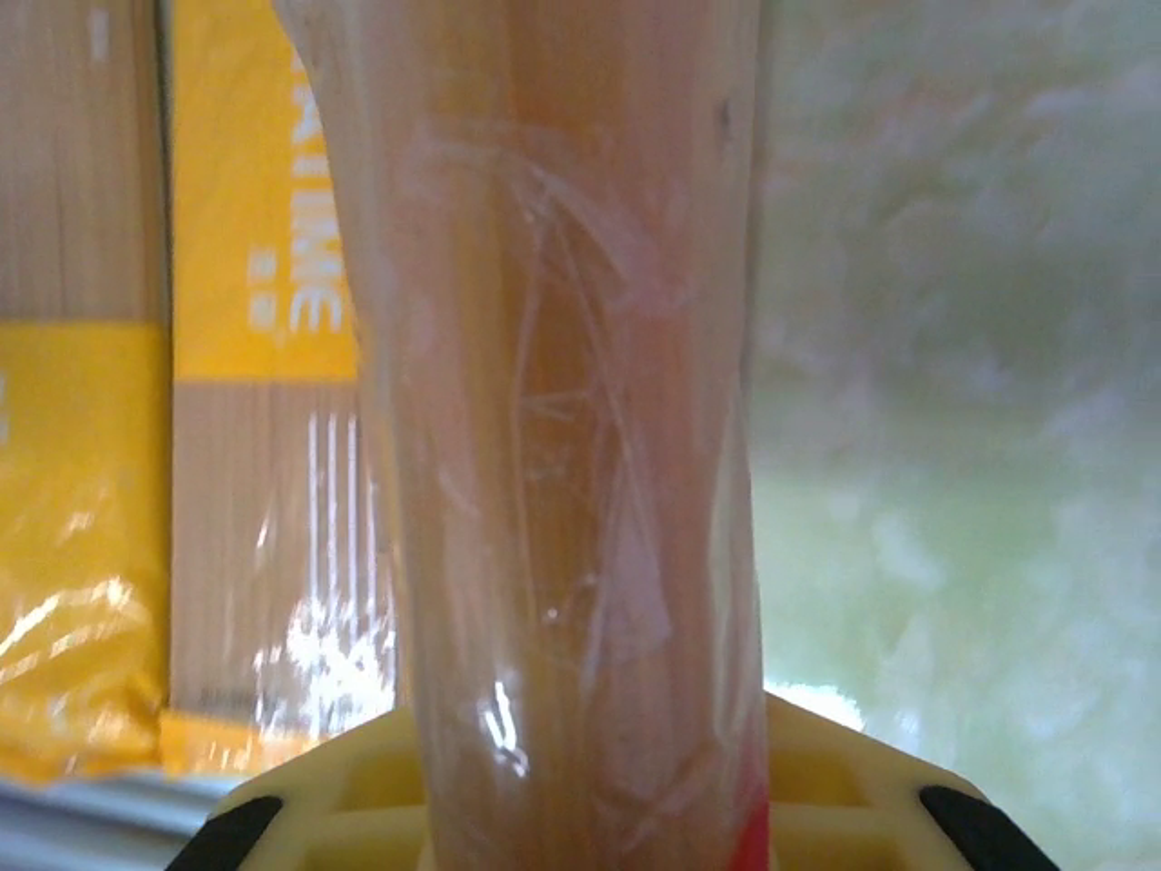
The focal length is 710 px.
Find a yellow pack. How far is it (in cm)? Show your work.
Location: (82, 385)
Opposite edges: (84, 323), (84, 770)
Span in pixels = 770 - 323 = 447 px
Physical span ≈ 14.5 cm
Distance = focal length · physical span / span in pixels = 710 · 14.5 / 447 = 23.0 cm
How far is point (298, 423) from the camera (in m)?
0.208
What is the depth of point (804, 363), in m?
0.212
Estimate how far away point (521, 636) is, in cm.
5.5
